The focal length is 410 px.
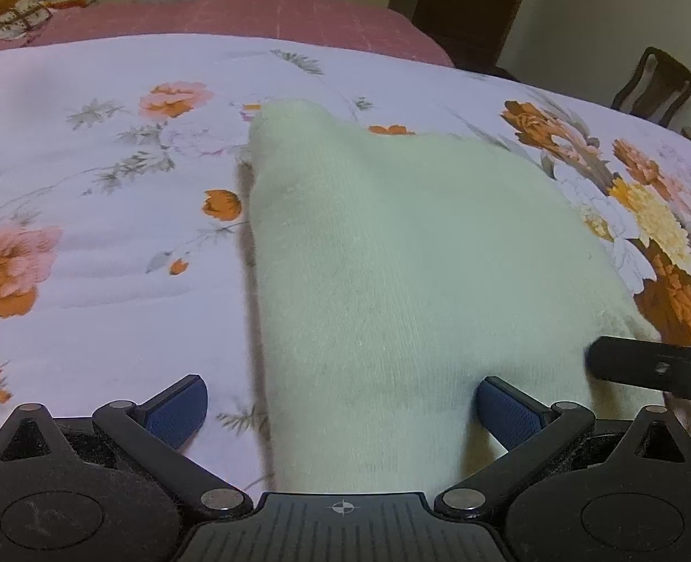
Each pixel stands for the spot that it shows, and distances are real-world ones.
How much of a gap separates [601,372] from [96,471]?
17.4 cm

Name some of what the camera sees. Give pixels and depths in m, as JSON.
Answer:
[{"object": "dark chair", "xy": [658, 83], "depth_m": 1.565}, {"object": "pink cover", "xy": [232, 17], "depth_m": 1.165}, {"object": "pale cream folded garment", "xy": [410, 252], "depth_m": 0.152}, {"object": "floral bedsheet", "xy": [40, 207], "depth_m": 0.180}]

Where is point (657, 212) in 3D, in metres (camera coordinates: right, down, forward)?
(0.318, -0.070, 0.328)

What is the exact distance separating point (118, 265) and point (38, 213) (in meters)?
0.071

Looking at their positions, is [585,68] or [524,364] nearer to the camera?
[524,364]

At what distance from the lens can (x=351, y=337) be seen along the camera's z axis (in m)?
0.130

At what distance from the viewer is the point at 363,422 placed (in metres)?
0.117

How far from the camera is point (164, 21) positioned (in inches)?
46.08

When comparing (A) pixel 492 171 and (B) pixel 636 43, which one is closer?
(A) pixel 492 171

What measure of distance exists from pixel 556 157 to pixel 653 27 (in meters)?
2.410

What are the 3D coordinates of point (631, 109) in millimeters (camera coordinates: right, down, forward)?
(1620, -974, 1768)

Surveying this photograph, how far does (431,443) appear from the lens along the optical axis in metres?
0.118

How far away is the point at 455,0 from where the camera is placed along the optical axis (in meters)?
2.445

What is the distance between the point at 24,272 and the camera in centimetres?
15.4

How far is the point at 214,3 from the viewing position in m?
1.285

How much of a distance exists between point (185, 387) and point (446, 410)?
0.083 meters

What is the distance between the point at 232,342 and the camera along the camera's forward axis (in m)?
0.157

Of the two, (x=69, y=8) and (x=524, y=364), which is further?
(x=69, y=8)
